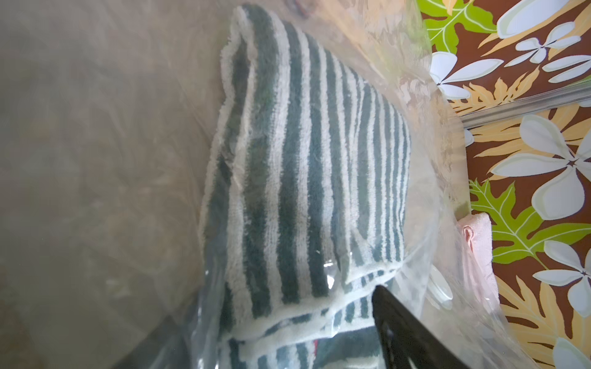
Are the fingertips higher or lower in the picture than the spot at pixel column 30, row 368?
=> higher
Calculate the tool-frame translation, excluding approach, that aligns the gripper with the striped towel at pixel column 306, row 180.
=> right 0.6 centimetres, up 4.1 centimetres
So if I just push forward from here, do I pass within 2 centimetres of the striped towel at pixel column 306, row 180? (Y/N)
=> N
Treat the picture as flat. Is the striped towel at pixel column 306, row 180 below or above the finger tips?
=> above
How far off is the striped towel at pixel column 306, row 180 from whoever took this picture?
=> 10.5 centimetres
